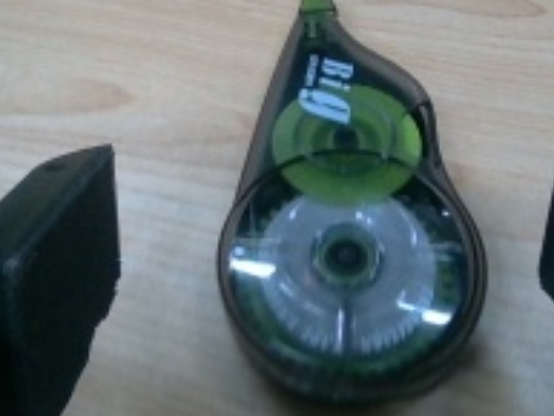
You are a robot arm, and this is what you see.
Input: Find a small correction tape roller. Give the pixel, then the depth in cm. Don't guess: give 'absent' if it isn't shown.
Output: (348, 248), 11.6 cm
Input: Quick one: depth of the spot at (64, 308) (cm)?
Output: 8.0 cm
